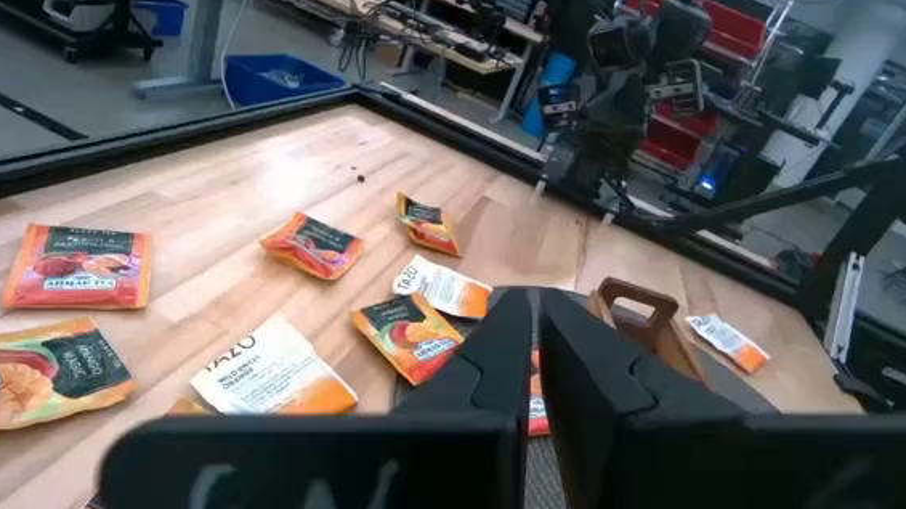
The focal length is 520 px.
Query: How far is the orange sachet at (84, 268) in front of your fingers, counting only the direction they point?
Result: 18.0 cm
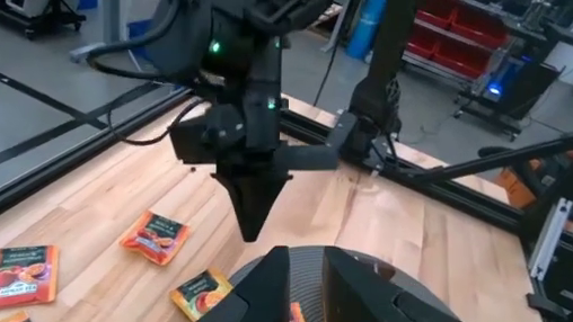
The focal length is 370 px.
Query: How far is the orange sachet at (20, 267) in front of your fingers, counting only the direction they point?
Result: 24.3 cm
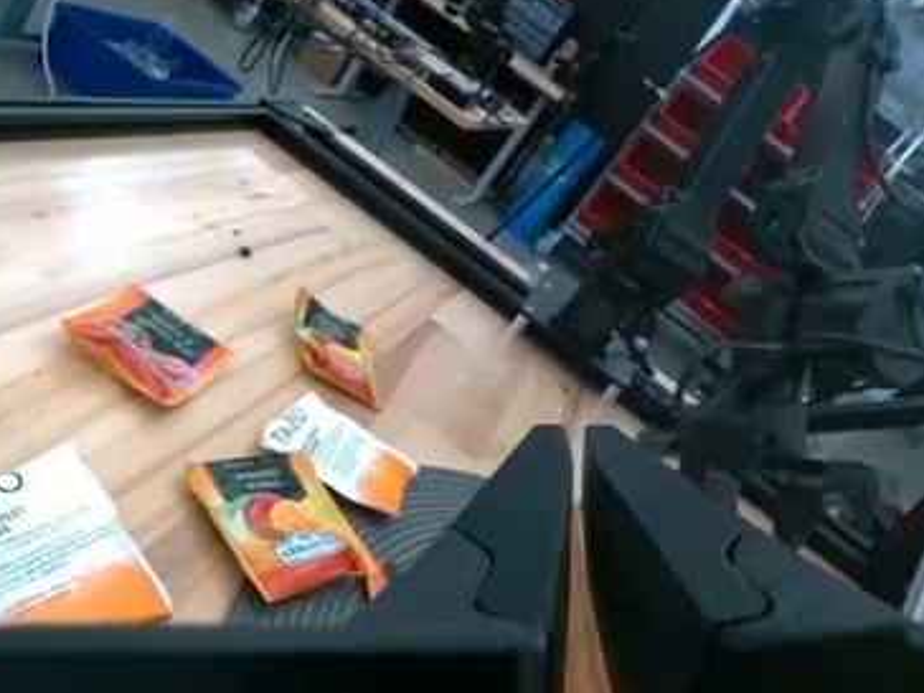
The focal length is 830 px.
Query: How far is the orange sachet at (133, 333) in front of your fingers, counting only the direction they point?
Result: 28.0 cm
